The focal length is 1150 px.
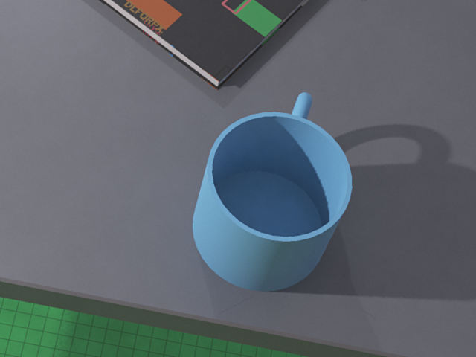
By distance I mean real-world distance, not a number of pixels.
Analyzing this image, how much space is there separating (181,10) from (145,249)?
187mm

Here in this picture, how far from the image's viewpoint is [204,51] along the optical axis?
81.6cm

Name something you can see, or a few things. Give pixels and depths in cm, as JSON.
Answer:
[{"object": "mug", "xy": [271, 197], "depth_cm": 77.6}]

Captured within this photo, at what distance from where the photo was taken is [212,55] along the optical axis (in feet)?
2.675

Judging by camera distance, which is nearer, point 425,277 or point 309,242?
point 309,242

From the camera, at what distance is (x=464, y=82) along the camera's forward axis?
0.852 metres

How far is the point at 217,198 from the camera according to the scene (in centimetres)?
68.8

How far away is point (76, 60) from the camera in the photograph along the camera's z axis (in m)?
0.810

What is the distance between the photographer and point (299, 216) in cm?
77.2

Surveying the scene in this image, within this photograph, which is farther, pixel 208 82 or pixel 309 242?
pixel 208 82

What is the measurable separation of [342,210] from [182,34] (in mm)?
201

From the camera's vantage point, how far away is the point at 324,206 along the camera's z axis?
0.762 meters

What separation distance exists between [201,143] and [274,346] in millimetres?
148

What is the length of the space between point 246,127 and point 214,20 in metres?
0.135

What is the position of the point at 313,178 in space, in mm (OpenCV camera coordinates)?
(50, 0, 762)

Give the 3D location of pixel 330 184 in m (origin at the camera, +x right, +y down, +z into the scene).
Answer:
(0.060, 0.004, 0.743)

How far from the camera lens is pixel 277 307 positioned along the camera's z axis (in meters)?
0.742

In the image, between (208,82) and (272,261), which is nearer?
(272,261)
